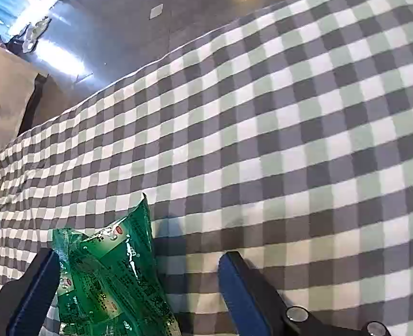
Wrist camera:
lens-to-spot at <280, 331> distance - 74 mm
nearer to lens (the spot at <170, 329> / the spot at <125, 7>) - the spot at <170, 329>
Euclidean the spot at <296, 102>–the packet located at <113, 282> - 118 mm
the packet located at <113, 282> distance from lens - 129 mm
